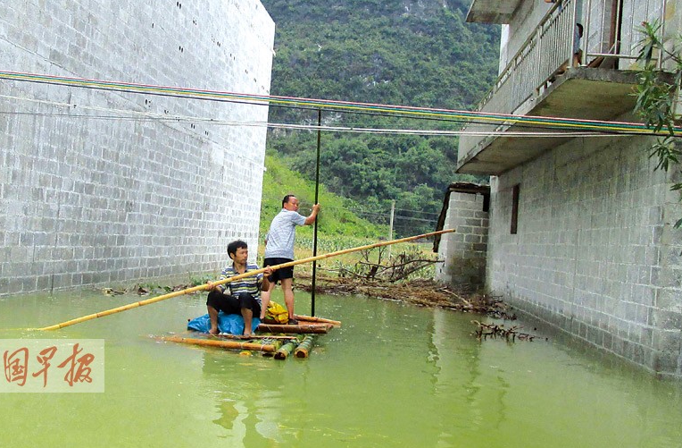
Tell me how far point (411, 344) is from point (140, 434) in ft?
15.9

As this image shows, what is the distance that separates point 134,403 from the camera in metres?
4.97

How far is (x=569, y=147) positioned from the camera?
1103 centimetres

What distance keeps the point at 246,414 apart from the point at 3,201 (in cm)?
593

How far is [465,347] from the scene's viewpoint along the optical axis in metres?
8.78

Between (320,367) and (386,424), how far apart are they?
1.88 meters

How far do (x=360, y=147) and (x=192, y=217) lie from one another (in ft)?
88.9

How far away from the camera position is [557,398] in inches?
243

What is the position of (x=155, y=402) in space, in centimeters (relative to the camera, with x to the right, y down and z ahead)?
(-128, 123, 503)

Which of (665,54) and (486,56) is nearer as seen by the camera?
(665,54)

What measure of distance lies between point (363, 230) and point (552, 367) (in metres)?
29.4

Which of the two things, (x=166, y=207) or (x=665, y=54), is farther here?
(x=166, y=207)

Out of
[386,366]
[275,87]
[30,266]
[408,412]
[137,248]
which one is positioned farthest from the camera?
[275,87]

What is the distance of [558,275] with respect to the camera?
11118mm

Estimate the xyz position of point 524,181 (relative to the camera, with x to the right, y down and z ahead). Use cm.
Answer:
(356, -81, 1407)

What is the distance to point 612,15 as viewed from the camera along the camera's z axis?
371 inches

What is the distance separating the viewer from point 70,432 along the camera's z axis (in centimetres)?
426

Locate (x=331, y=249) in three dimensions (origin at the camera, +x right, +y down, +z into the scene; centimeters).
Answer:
(-35, 98, 2748)

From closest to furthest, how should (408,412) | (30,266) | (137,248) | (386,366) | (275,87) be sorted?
(408,412) < (386,366) < (30,266) < (137,248) < (275,87)

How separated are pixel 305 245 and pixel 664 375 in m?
22.0

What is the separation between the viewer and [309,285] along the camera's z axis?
50.8 feet

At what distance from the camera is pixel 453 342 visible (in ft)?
29.9

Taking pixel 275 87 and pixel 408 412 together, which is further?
pixel 275 87
